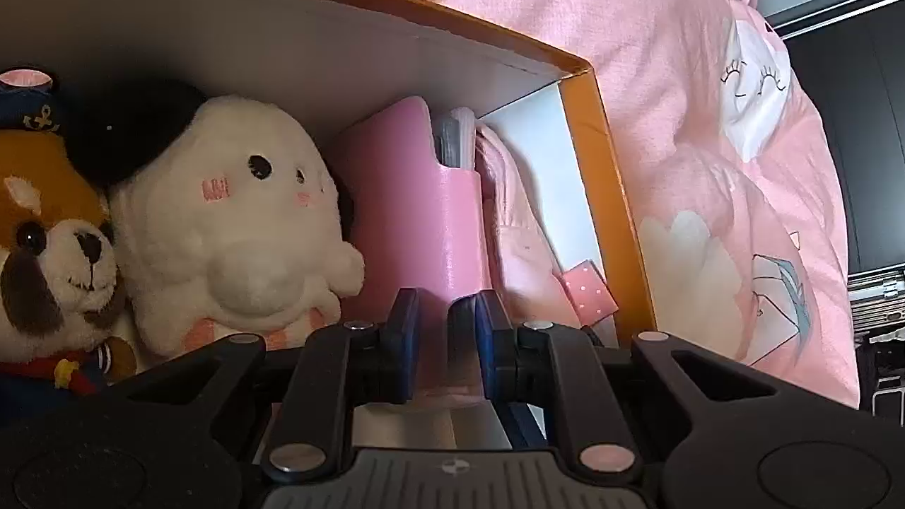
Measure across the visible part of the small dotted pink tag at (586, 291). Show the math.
True size ≈ 2.2 cm
Opposite edges: (574, 266), (601, 322)
Apparent size = √((601 − 574)² + (322 − 266)²) = 62 px
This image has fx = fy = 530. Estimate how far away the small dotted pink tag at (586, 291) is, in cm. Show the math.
Distance = focal length × true size ÷ apparent size = 530 × 2.2 ÷ 62 = 18.8 cm
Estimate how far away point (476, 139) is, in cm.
18.3
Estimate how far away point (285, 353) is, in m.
0.096
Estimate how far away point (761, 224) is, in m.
0.367
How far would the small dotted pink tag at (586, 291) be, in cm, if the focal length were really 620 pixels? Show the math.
Distance = focal length × true size ÷ apparent size = 620 × 2.2 ÷ 62 = 22.0 cm
